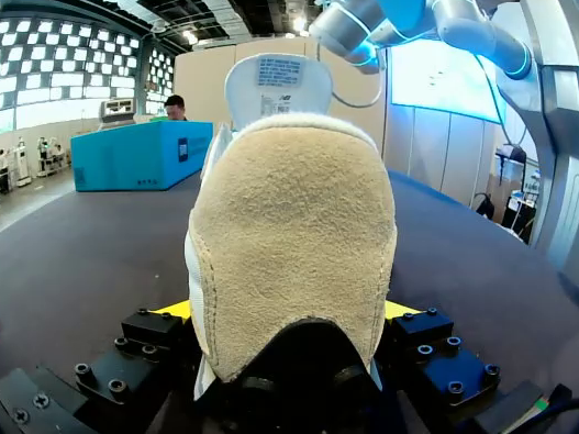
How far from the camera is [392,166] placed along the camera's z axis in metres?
2.125

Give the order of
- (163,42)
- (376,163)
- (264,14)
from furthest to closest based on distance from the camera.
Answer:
(163,42), (264,14), (376,163)

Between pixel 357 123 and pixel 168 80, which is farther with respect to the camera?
pixel 168 80

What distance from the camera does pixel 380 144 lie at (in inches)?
80.77

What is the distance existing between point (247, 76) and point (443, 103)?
198.7 cm

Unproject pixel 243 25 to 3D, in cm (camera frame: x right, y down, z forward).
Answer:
(-113.3, -466.8, 417.6)

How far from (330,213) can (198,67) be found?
9.499 feet

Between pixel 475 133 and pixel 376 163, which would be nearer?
pixel 376 163

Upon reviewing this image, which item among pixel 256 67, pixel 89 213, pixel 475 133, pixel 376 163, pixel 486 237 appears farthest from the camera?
pixel 475 133

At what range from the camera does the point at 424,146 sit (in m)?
2.065

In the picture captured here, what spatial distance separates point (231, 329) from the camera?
0.064 meters

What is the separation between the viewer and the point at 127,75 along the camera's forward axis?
4181 millimetres

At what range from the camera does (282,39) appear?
188.3 cm

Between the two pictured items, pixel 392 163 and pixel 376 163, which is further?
pixel 392 163

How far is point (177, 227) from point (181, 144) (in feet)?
0.985

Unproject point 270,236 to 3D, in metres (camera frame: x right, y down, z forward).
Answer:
(-0.005, 0.005, 0.061)

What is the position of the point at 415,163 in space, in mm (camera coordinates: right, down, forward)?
(1332, -560, 2144)

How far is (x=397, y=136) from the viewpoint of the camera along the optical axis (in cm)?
200.4

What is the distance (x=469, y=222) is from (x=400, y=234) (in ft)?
0.604

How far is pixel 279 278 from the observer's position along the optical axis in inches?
2.44

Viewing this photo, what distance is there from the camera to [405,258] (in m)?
0.221

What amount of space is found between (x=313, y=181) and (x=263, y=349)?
0.167ft

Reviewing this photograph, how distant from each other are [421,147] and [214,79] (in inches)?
93.10
